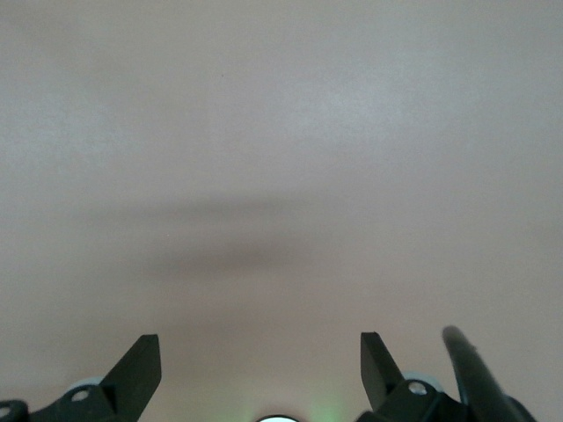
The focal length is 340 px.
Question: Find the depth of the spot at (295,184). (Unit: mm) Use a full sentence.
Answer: By my estimate, the spot at (295,184) is 611mm from the camera.

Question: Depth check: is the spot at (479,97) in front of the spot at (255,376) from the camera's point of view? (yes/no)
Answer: yes

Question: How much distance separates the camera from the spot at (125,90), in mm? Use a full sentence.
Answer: By my estimate, the spot at (125,90) is 594mm from the camera.

